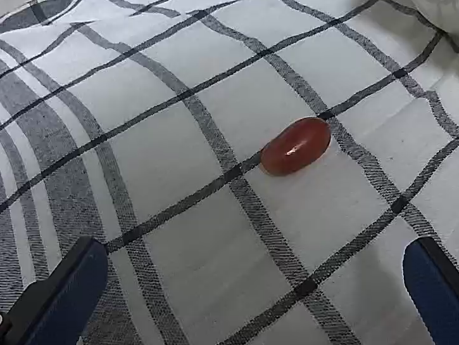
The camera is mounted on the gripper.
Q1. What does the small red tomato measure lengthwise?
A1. 1.4 inches.

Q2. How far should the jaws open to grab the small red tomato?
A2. 0.7 inches.

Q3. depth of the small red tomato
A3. 6.5 inches.

